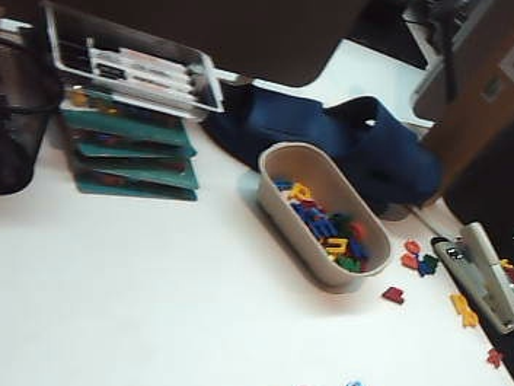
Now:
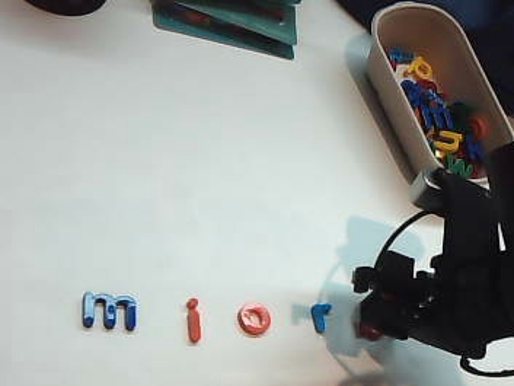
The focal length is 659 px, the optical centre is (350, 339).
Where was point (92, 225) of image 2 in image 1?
[65, 368]
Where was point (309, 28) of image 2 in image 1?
[205, 173]
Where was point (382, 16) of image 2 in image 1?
[266, 156]
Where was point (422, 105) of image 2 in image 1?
[309, 220]
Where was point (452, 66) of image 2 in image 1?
[325, 186]
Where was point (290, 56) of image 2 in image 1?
[194, 198]
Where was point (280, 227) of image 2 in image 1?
[219, 340]
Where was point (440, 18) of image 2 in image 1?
[310, 151]
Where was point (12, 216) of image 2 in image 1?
out of view
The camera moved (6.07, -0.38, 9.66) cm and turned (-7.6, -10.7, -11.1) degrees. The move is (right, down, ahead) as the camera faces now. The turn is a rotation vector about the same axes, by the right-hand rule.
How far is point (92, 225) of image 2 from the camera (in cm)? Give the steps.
In image 1: (65, 368)
Lens distortion: small
With the camera's turn undone = (65, 368) rotated by (7.6, 10.7, 11.1) degrees = (207, 240)
Shift in x = 207 - 92 = 115 px
Pixels from centre = 207 - 350 = -143 px
Depth = (focal length * move right - pixels from centre * move ahead) / shift = (659 * 6.07 - (-143) * 9.66) / 115 = (4000.13 - (-1381.38)) / 115 = 5381.51 / 115 = 46.8 cm
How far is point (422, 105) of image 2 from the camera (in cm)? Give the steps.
In image 1: (309, 220)
Lens distortion: small
With the camera's turn undone = (309, 220) rotated by (7.6, 10.7, 11.1) degrees = (466, 132)
Shift in x = 466 - 422 = 44 px
Pixels from centre = 466 - 350 = 116 px
Depth = (focal length * move right - pixels from centre * move ahead) / shift = (659 * 6.07 - 116 * 9.66) / 44 = (4000.13 - 1120.56) / 44 = 2879.57 / 44 = 65.4 cm
